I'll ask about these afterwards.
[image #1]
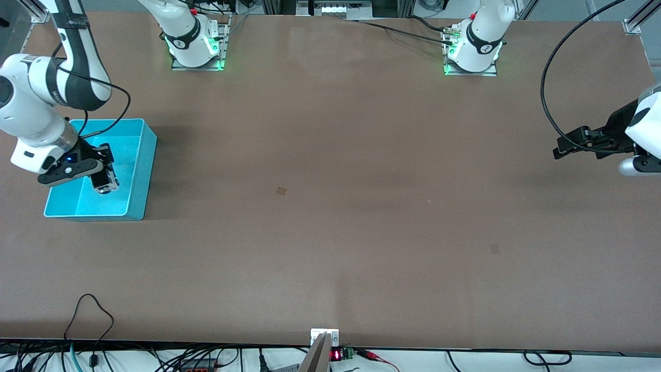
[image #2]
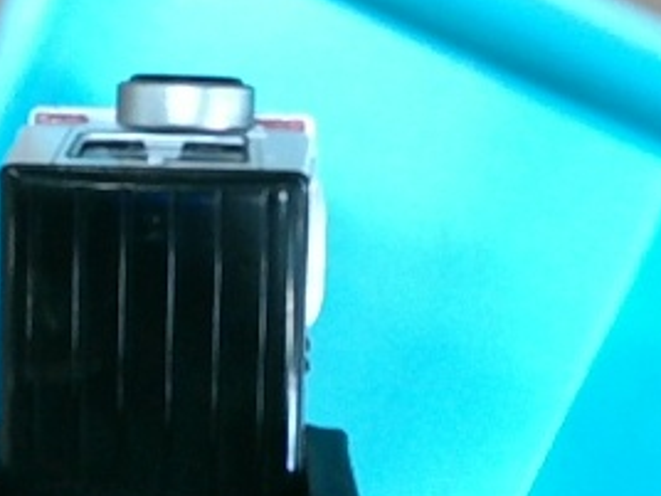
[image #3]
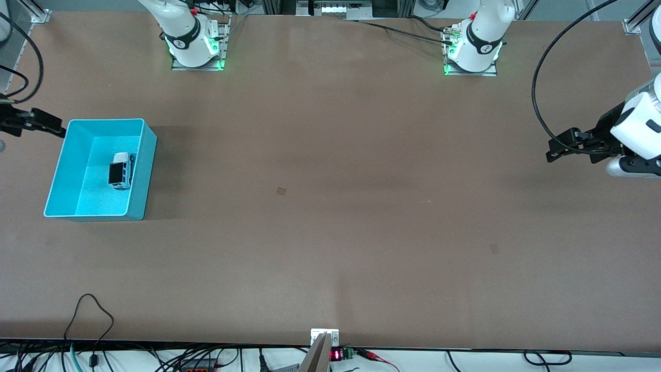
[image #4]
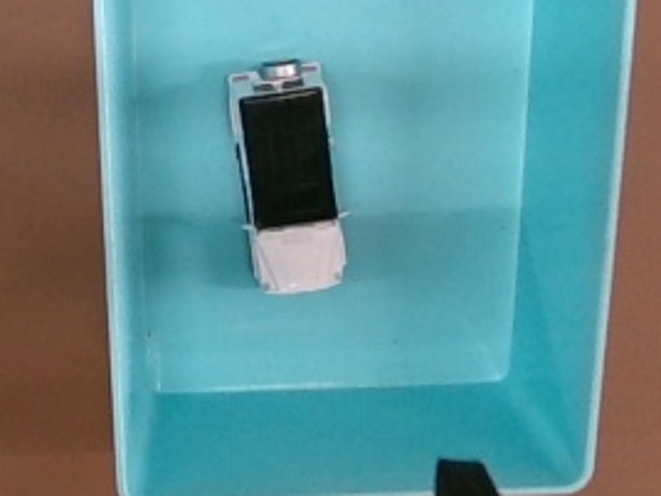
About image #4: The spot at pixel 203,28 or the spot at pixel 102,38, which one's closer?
The spot at pixel 102,38, by the look of it.
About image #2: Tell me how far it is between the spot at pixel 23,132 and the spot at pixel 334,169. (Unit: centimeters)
That's roughly 19.2 cm.
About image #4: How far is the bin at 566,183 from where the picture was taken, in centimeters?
Approximately 50.4 cm.
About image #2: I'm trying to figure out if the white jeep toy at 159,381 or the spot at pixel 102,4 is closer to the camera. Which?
The white jeep toy at 159,381 is nearer the lens.
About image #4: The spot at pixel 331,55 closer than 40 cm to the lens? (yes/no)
no
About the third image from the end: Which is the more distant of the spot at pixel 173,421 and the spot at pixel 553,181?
It's the spot at pixel 553,181.
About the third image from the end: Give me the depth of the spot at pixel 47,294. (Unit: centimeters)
Somewhere near 13.3 cm.
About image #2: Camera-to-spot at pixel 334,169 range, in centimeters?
32.7 cm, roughly.
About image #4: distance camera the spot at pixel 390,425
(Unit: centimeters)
About 55.7 cm.
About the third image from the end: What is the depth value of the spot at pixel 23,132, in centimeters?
Maybe 14.2 cm.
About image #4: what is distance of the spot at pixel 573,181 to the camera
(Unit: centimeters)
It's about 49.7 cm away.
